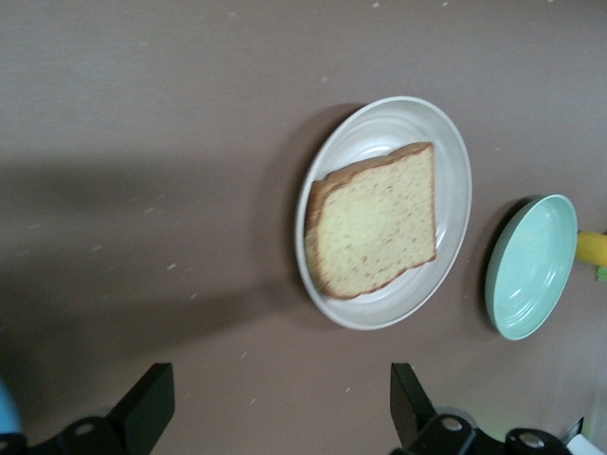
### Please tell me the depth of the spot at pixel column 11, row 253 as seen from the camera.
19.7 cm

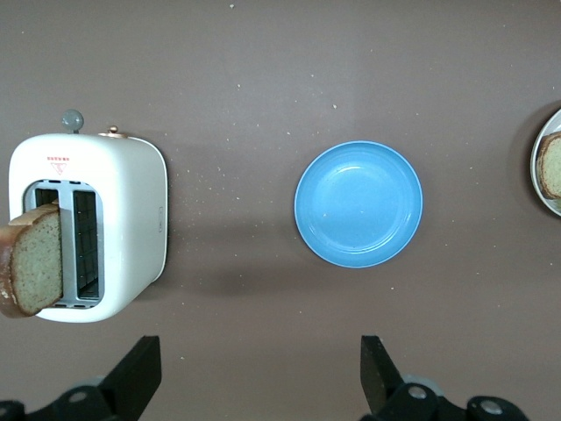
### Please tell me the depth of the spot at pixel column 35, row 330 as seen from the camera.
57.2 cm

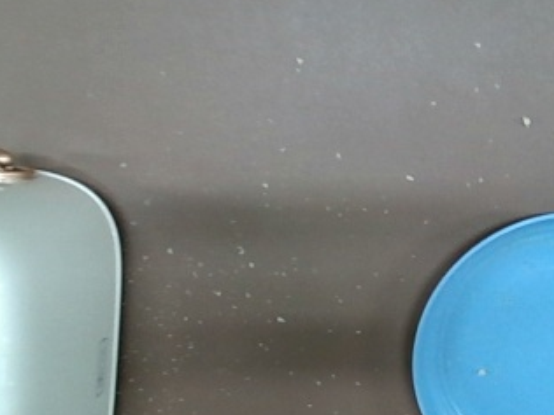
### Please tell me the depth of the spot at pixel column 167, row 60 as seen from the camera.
44.5 cm

